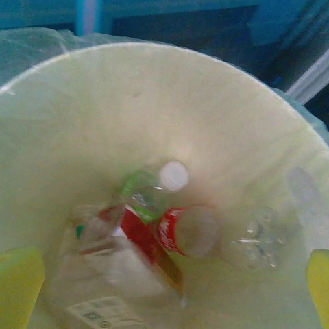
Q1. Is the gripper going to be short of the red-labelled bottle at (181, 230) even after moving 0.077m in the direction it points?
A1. Yes

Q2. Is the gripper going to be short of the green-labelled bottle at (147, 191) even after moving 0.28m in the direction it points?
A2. No

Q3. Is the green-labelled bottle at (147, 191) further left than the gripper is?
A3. Yes

